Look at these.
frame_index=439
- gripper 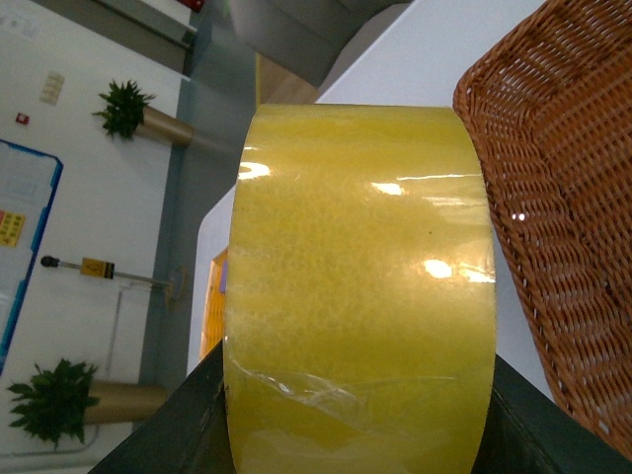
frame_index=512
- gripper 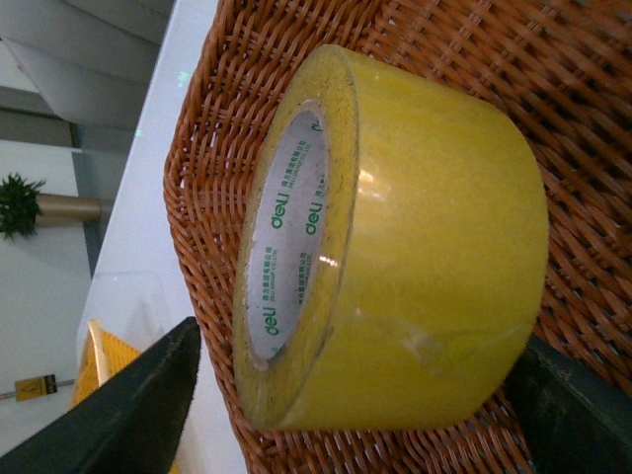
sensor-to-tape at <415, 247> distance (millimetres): 70
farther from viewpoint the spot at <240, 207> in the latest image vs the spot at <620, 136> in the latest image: spot at <240, 207> in the latest image
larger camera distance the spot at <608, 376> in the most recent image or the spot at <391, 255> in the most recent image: spot at <608, 376> in the most recent image
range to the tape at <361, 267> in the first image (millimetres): 69
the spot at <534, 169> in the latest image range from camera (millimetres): 83
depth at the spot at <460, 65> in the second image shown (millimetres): 150
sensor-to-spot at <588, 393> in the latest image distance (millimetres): 72
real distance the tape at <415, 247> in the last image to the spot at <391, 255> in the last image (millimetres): 5
